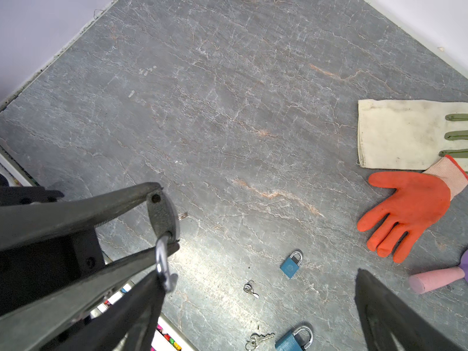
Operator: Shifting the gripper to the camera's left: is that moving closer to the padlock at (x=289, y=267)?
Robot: No.
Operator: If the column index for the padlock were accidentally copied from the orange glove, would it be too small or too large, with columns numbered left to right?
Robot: Too large.
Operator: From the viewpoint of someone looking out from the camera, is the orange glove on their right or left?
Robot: Right.
